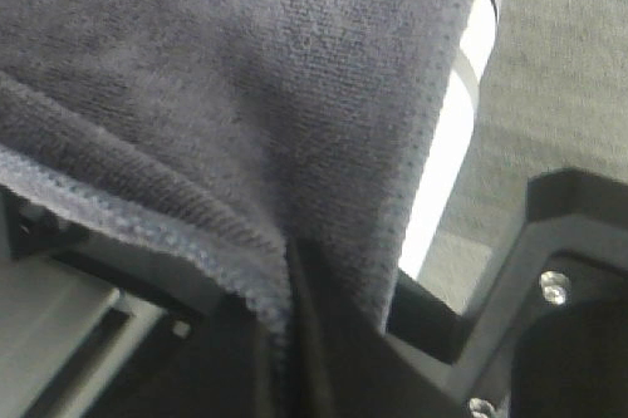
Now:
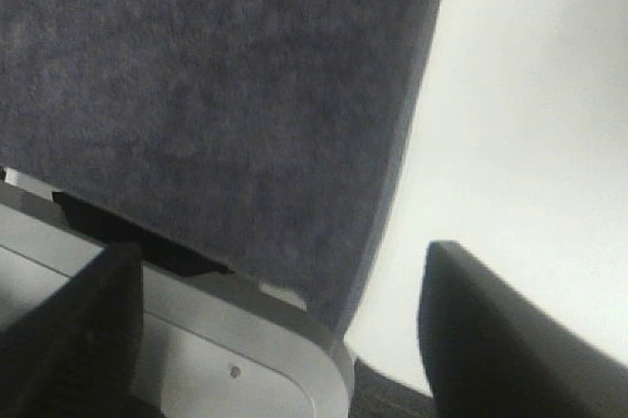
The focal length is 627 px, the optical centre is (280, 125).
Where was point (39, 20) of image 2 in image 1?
out of view
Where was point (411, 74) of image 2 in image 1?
out of view
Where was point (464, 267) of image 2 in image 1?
on the gripper
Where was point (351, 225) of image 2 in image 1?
out of view
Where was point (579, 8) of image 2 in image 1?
out of view
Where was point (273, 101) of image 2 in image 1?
out of view
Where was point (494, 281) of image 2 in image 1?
on the gripper
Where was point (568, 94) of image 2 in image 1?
out of view
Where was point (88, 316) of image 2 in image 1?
on the gripper
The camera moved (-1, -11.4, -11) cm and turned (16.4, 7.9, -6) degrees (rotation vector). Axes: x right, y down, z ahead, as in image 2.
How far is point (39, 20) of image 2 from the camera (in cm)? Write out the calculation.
In image 1: out of view, so can't triangulate
Depth by eye: about 32.5 cm
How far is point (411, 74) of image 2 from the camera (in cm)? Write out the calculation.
In image 1: out of view, so can't triangulate
Depth by eye: about 28.2 cm
